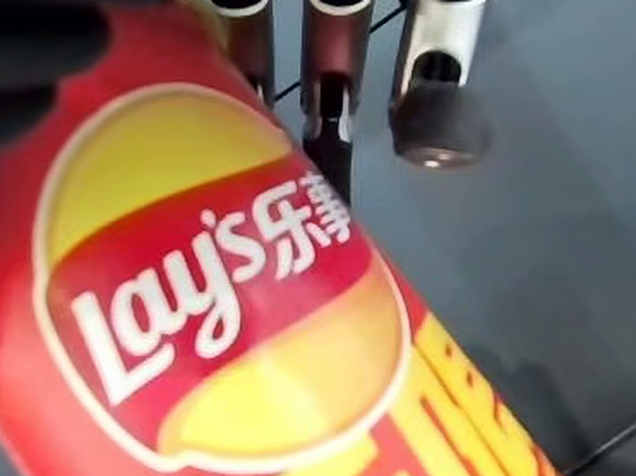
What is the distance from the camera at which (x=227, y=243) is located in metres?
0.07

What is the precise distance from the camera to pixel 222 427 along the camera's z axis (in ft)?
0.21

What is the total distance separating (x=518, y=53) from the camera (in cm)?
24.4

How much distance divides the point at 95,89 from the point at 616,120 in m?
0.24

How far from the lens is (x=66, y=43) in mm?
51

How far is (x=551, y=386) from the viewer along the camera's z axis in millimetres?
251

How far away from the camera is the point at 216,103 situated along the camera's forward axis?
76 millimetres

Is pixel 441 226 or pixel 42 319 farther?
pixel 441 226

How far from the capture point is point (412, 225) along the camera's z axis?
9.60 inches

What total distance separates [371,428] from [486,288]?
192mm

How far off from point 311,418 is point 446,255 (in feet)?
0.62

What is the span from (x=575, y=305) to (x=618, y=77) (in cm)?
10.3

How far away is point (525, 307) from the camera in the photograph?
0.25 metres

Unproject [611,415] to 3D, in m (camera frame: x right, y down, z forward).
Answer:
(0.129, 0.078, 0.252)

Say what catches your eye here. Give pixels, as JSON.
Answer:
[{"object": "can", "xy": [276, 348]}]

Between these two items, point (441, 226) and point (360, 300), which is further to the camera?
point (441, 226)

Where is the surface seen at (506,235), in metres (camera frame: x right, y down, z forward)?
(0.083, -0.001, 0.245)
